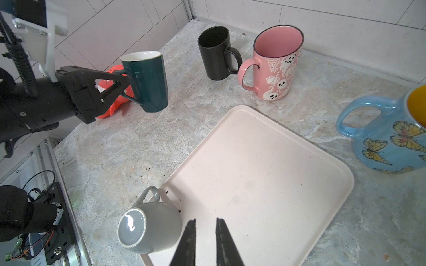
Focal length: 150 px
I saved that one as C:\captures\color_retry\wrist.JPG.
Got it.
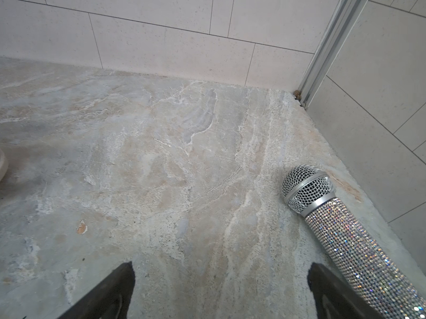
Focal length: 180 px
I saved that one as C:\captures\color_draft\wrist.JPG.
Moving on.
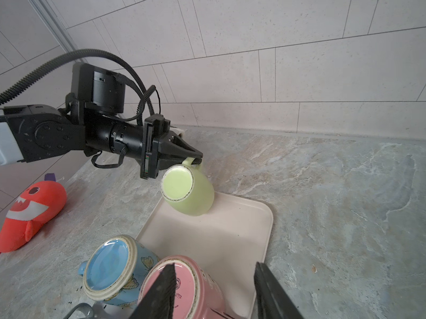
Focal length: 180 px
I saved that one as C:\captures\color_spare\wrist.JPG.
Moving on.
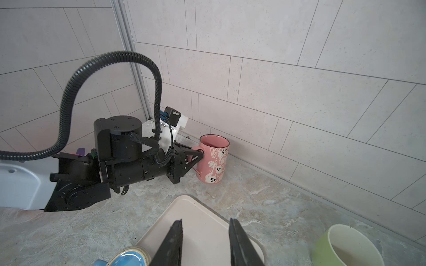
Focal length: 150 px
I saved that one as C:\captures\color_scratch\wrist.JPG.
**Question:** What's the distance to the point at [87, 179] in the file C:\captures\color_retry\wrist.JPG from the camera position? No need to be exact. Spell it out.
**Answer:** forty-three centimetres

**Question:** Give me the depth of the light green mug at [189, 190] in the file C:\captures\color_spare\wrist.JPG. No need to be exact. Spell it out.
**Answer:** thirty centimetres

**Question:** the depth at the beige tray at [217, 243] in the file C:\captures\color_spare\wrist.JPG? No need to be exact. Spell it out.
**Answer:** thirty-five centimetres

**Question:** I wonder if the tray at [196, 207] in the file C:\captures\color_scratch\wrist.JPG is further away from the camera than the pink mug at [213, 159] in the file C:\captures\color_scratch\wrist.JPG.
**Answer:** yes

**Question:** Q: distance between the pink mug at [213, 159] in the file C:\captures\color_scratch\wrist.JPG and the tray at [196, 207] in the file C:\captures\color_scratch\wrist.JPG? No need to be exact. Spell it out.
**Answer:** seventeen centimetres

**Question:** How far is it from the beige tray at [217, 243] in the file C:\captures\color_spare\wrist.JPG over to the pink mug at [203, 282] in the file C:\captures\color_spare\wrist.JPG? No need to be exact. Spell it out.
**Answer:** fourteen centimetres

